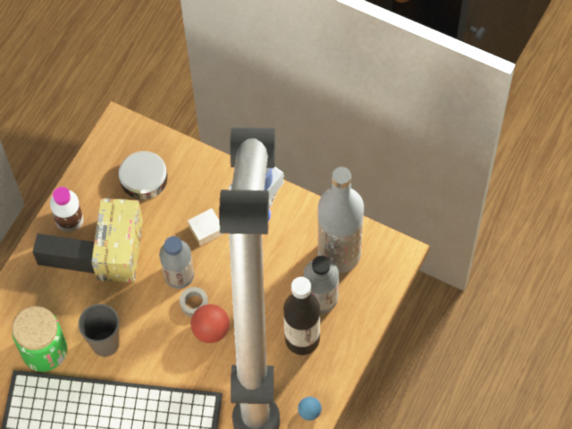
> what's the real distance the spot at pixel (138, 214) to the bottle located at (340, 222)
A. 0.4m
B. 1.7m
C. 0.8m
A
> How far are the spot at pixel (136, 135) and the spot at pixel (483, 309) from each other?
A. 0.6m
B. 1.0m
B
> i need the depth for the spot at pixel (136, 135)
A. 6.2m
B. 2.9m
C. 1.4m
B
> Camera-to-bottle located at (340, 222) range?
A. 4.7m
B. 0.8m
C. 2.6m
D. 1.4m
C
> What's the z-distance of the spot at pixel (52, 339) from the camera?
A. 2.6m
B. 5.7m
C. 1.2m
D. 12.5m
A
